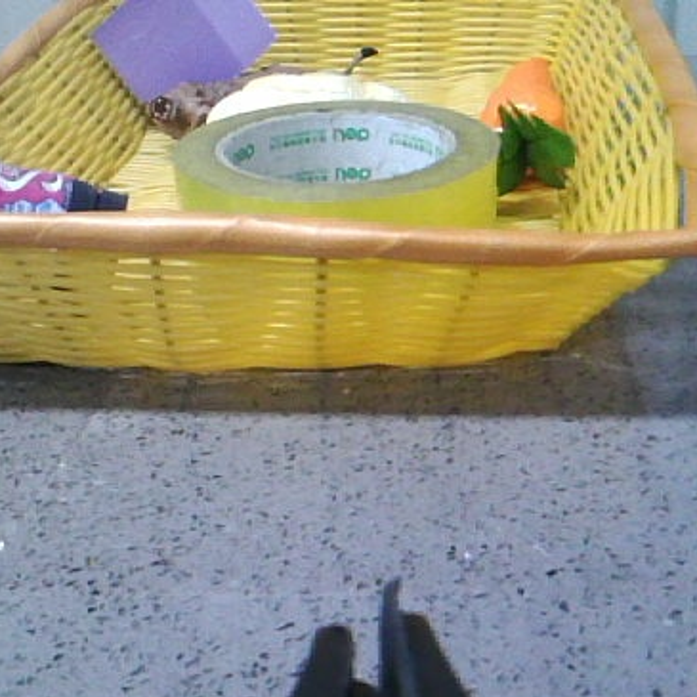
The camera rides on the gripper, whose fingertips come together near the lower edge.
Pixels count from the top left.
the basket at <157, 285> side relative to gripper (left/right) ... Left
fingertip-to-carrot displacement ... Right 7.1 cm, up 6.9 cm and forward 35.9 cm
the basket at <157, 285> vertical alignment error from the gripper axis, hand camera ... Up 1.8 cm
